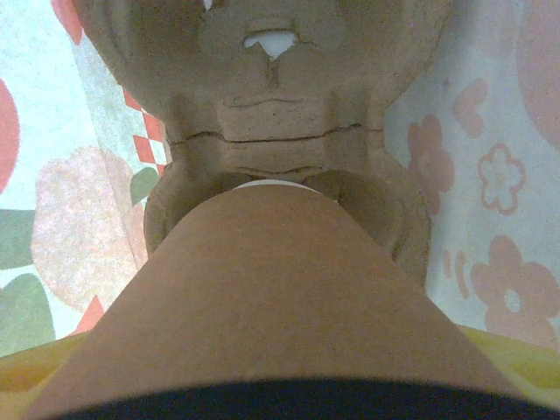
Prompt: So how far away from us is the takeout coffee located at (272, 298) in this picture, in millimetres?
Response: 64mm

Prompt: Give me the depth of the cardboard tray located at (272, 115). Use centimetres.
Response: 11.9cm

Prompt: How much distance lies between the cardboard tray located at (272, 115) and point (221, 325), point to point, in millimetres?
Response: 81mm

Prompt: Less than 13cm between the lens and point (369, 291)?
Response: yes

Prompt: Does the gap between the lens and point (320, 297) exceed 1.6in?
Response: yes

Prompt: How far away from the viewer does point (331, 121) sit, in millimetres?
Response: 122mm

